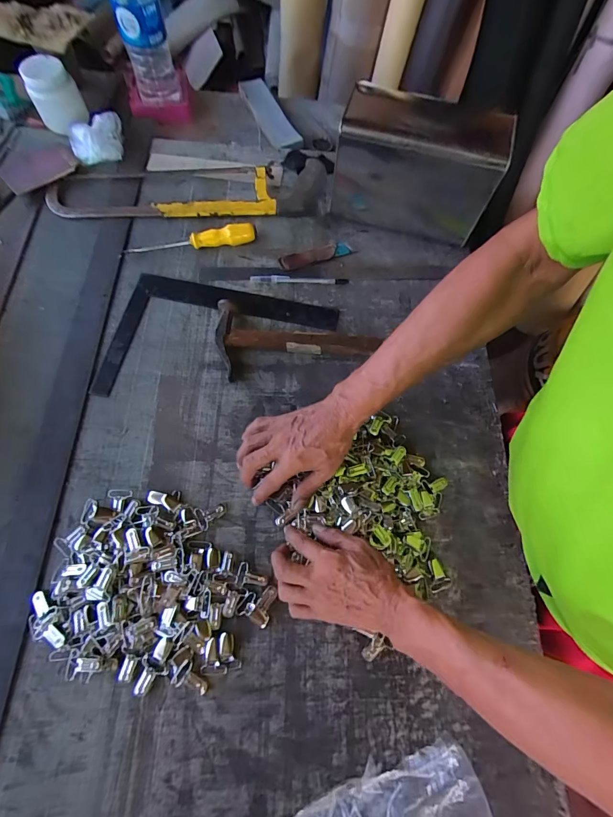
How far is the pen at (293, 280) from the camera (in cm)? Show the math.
Edges: (249, 279), (348, 280)
Real size parallel to the image plane ≈ 15.5 cm
Size in pixels = √((348 - 249)² + (280 - 279)²) = 99 px
Focal length ≈ 380 px
Distance from the camera = focal length × real size / size in pixels = 380 × 15.5 / 99 = 59.5 cm
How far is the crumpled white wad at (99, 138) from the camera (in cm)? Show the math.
Edges: (68, 138), (123, 138)
Real size parallel to the image plane ≈ 9.2 cm
Size in pixels = 123 - 68 = 55 px
Distance from the camera = focal length × real size / size in pixels = 380 × 9.2 / 55 = 63.6 cm
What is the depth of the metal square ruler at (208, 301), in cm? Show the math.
Edges: (92, 385), (340, 313)
Real size parallel to the image plane ≈ 36.9 cm
Size in pixels = √((340 - 92)² + (385 - 313)²) = 258 px
Distance from the camera = focal length × real size / size in pixels = 380 × 36.9 / 258 = 54.3 cm
